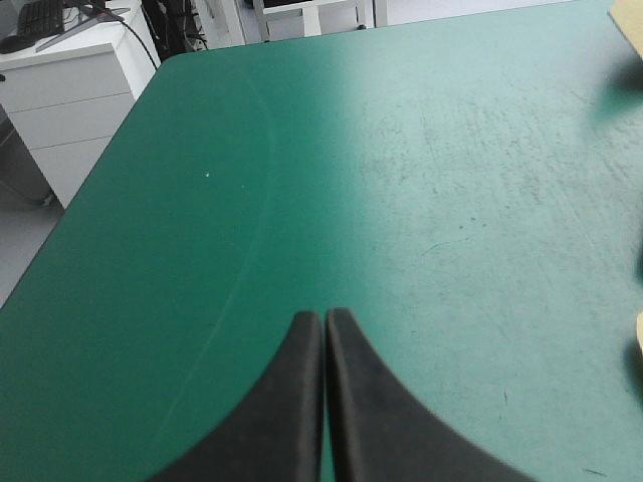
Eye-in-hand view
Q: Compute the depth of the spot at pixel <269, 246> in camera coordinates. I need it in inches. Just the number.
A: 15.6
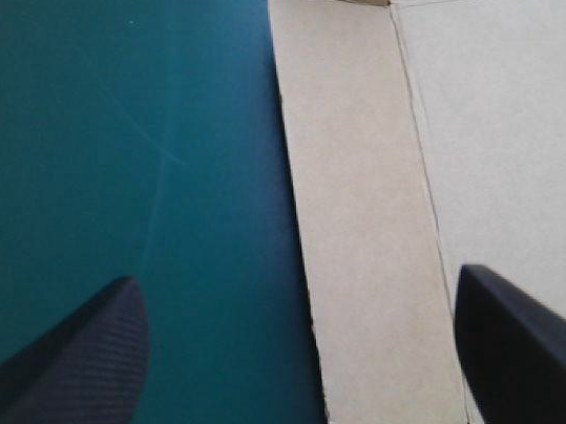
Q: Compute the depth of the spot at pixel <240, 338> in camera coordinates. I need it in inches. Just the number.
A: 13.3
